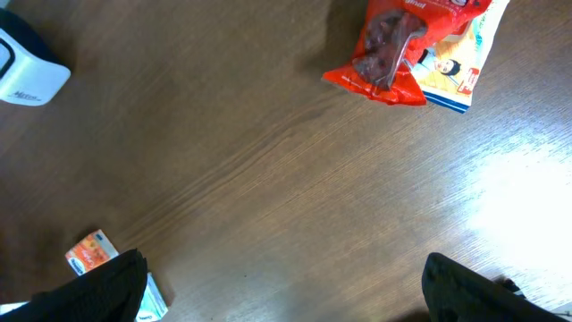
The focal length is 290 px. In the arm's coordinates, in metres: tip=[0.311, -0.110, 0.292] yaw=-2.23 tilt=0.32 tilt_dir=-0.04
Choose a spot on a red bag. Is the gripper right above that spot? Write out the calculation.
Red bag: pixel (407, 23)
Where the gripper would land: (327, 149)
Error right in the picture ≈ 0.073 m
Error up in the picture ≈ 0.129 m
Picture right, in the arm's axes = (cos(yaw), sin(yaw)) = (cos(-2.23), sin(-2.23)) = (-0.612, -0.790)
Picture up, in the arm's axes = (-sin(yaw), cos(yaw)) = (0.790, -0.612)
Move = error right × picture right + error up × picture up = 0.073 × (-0.612, -0.790) + 0.129 × (0.790, -0.612) = (0.057, -0.137) m
New position = tip + move = (0.311, -0.110) + (0.057, -0.137) = (0.368, -0.247) m
Length of the move = √(0.057² + (-0.137)²) = 0.148 m
Lined up (within 0.02 m)? 0.148 ≥ 0.02, so no
